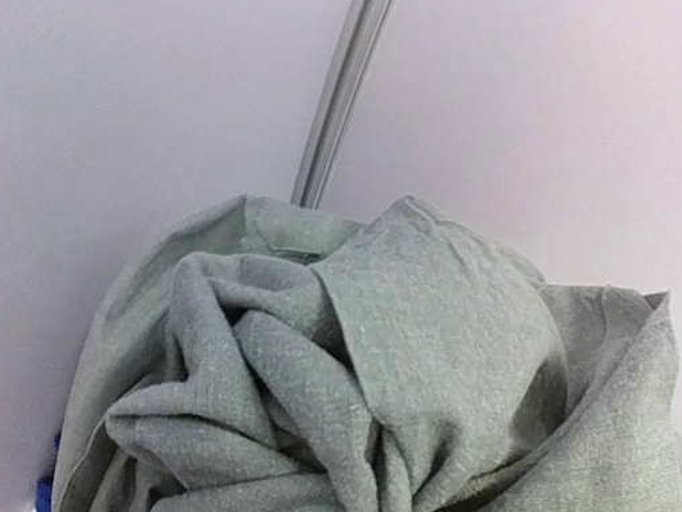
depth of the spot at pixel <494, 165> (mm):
454
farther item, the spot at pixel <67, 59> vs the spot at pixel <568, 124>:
spot at pixel <568, 124>
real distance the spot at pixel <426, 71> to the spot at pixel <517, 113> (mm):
99
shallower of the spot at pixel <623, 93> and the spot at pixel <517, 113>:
spot at pixel <623, 93>
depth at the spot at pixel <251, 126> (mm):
356
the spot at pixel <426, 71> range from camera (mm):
420
